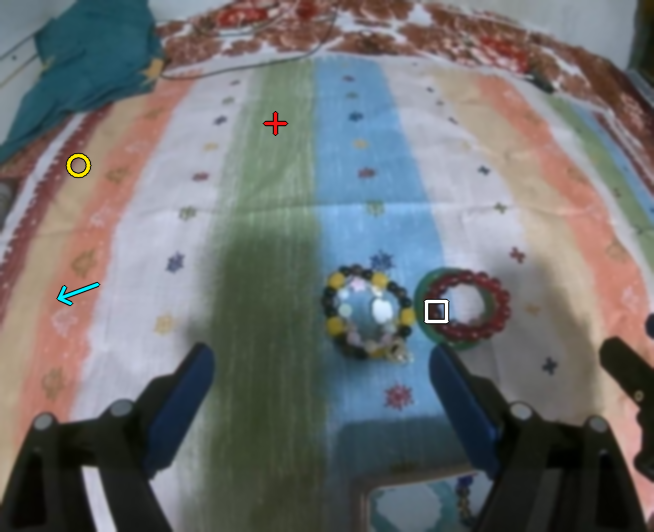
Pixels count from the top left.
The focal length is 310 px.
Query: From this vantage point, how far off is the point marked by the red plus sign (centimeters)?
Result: 37.6cm.
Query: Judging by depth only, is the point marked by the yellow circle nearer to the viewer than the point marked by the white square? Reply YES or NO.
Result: NO.
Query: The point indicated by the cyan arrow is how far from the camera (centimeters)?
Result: 23.9cm.
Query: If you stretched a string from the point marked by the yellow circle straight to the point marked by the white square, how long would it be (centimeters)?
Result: 53.6cm.
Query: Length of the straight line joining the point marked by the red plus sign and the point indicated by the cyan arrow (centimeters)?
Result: 34.3cm.
